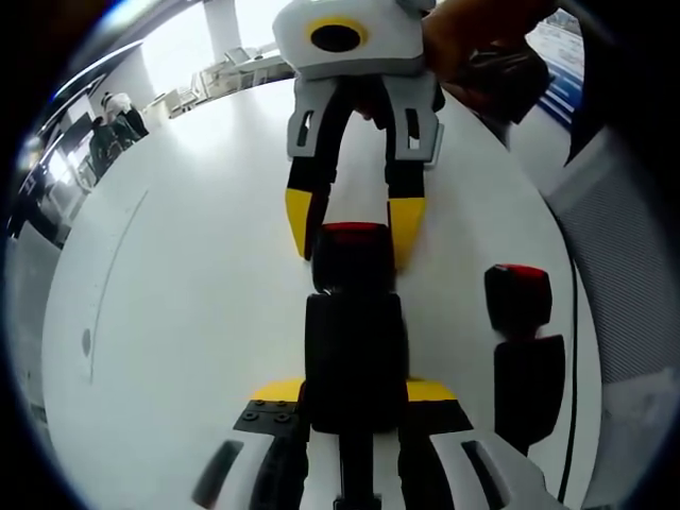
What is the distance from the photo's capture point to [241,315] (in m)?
0.144

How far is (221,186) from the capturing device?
0.209 m

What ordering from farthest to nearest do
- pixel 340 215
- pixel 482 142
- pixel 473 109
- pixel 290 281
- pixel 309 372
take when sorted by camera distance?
1. pixel 473 109
2. pixel 482 142
3. pixel 340 215
4. pixel 290 281
5. pixel 309 372

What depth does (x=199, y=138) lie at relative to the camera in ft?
0.938

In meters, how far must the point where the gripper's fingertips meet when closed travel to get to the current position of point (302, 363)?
0.037

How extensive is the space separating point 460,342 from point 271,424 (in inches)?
4.84

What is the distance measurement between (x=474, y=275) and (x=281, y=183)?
19.3 cm

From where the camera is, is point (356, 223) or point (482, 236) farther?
point (482, 236)

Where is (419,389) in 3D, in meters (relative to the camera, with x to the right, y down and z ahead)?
(0.030, 0.052, 0.088)

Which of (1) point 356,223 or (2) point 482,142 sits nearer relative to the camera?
(1) point 356,223

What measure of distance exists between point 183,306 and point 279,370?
102 millimetres

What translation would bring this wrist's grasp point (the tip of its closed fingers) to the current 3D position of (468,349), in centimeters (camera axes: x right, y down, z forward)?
(7.4, -0.7, 1.5)

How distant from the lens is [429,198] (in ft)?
0.622

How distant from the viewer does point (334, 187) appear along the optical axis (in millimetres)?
196

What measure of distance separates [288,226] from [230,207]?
74 millimetres

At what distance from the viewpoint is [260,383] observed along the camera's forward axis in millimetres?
123

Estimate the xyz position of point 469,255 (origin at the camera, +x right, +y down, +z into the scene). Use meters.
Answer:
(0.094, -0.014, 0.162)

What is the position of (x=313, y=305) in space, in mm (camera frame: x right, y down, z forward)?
(-19, 17, 112)

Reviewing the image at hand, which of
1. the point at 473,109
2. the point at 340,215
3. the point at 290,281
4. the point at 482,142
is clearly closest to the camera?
the point at 290,281

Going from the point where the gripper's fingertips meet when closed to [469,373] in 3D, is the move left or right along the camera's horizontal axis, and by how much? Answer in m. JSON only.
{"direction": "right", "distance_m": 0.074}

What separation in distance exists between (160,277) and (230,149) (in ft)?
0.654

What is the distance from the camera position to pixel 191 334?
13.7cm

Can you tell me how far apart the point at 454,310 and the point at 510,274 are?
4.7 centimetres

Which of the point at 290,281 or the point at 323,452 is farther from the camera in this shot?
the point at 290,281

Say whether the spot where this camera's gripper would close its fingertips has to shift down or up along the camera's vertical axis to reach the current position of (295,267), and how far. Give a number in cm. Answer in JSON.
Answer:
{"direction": "up", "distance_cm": 6.2}

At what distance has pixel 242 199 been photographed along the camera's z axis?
19.6cm

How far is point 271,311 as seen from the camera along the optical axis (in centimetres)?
14.5
